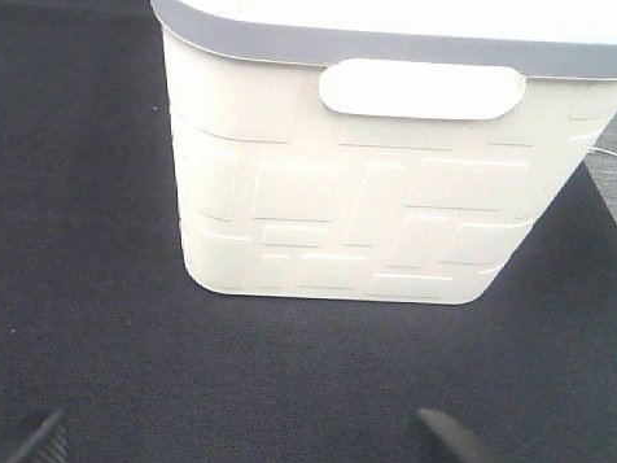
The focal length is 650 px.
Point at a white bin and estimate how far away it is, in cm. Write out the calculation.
Position in the image: (377, 169)
Endpoints: (174, 152), (587, 152)
Size in the image = 587 - 174 = 413 px
Actual size ≈ 20.8 cm
Distance = focal length · actual size / size in the image = 650 · 20.8 / 413 = 32.7 cm
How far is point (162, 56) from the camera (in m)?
0.620
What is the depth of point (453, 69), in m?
0.280
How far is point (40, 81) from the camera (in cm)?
58.3
